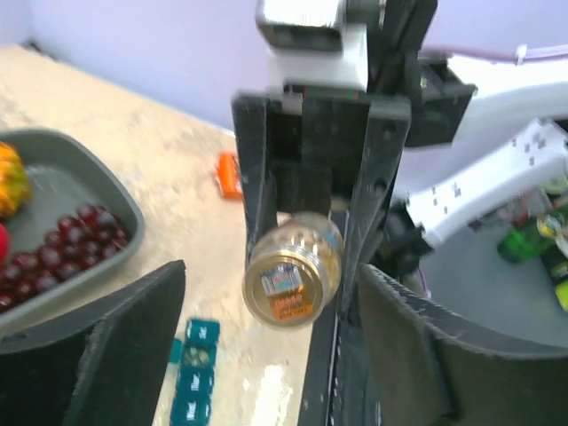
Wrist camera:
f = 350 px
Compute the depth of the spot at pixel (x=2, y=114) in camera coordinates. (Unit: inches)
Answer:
21.8
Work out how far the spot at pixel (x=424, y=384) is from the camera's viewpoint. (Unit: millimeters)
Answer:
77
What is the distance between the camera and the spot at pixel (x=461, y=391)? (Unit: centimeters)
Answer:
6.1
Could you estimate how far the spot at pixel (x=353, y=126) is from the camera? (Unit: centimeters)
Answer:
20.3
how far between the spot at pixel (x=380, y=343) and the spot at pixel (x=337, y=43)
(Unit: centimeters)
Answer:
14.3
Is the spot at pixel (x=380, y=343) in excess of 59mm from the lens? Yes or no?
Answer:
yes
